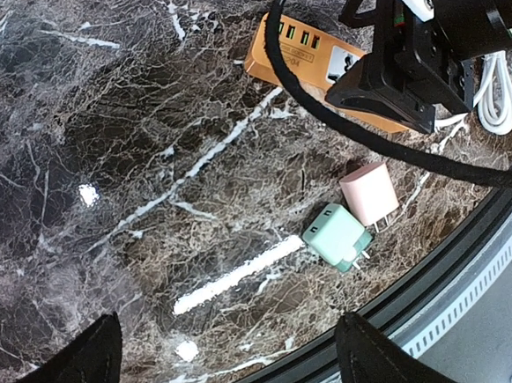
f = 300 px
In image coordinates, must the teal plug move up or down to reach the orange power strip? Return JSON. -> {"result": "up"}
What lateral direction should the gripper take to approach the teal plug? Return JSON. -> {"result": "right"}
Are the gripper's fingertips right or left of the orange power strip from this viewpoint? Return JSON. -> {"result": "left"}
